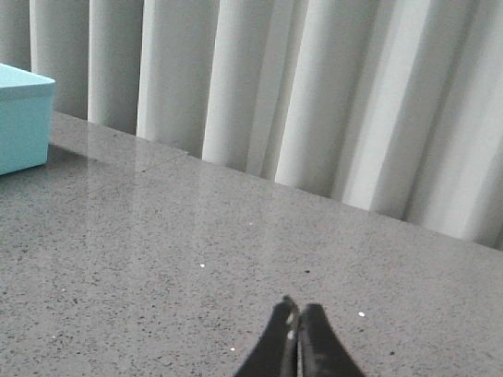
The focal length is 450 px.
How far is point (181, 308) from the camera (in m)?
0.36
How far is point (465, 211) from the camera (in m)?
0.61
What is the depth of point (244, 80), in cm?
65.2
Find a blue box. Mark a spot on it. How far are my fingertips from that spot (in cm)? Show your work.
Where the fingertips would meet: at (301, 333), depth ~ 11.7 cm
Blue box: at (25, 91), depth ~ 49.0 cm
Ahead = object depth - fingertip depth = 49.0 - 11.7 = 37.3 cm
Right of the fingertips ~ -29.5 cm
Down from the fingertips ~ -16.1 cm
Total distance = sqrt(ahead**2 + right**2 + down**2) = sqrt(37.3**2 + (-29.5)**2 + (-16.1)**2) = 50.2 cm
